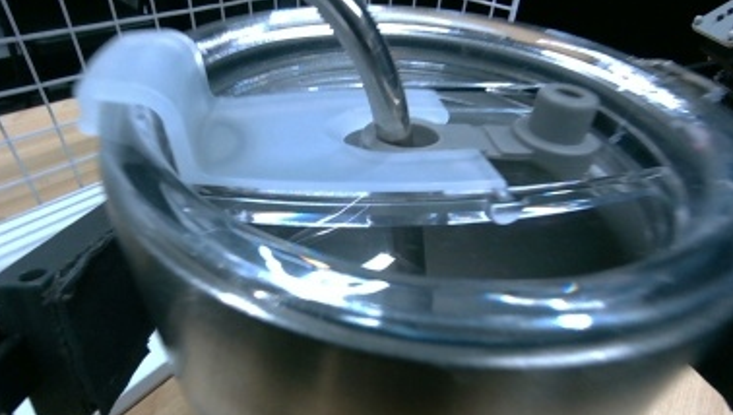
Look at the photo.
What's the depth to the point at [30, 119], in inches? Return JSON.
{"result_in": 15}
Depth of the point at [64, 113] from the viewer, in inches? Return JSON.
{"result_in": 15}
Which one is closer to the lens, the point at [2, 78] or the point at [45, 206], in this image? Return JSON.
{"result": "point at [45, 206]"}
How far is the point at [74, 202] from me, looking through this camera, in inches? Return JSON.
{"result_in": 11}
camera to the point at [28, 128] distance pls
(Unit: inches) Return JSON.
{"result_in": 14}
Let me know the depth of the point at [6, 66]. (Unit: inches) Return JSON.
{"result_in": 66}
